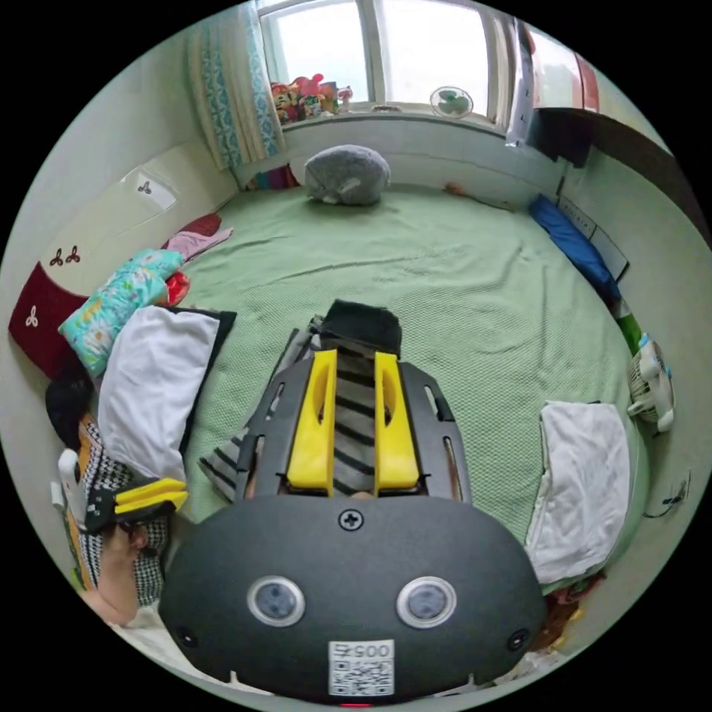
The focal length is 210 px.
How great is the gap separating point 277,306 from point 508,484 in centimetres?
59.5

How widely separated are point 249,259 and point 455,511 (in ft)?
2.616

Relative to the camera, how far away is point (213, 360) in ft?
1.339

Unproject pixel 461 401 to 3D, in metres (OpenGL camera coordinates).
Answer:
(0.178, -0.075, -0.322)

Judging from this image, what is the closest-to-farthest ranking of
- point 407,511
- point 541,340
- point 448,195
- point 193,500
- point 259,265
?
point 407,511
point 193,500
point 541,340
point 259,265
point 448,195

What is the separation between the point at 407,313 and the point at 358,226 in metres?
0.475

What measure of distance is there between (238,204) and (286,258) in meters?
0.926

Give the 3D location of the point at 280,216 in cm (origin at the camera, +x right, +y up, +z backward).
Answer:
(-34.7, 64.1, -80.8)

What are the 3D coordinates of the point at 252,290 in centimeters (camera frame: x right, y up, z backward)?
(-29.0, 18.4, -53.0)

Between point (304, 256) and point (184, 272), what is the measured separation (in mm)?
577

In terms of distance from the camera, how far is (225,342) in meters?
0.442

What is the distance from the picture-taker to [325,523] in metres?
0.042

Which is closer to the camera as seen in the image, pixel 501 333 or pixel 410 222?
pixel 501 333

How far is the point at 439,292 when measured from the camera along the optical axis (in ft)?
1.490

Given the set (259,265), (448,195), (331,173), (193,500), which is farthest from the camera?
(448,195)

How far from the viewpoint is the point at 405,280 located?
1.607 ft

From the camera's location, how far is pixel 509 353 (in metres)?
0.354

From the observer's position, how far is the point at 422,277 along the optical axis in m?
0.491

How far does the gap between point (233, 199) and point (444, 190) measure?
1335mm

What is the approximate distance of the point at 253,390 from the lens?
0.379 metres

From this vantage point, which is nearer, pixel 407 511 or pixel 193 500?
pixel 407 511

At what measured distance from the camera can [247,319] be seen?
47.3 centimetres

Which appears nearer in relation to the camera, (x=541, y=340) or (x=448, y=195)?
(x=541, y=340)
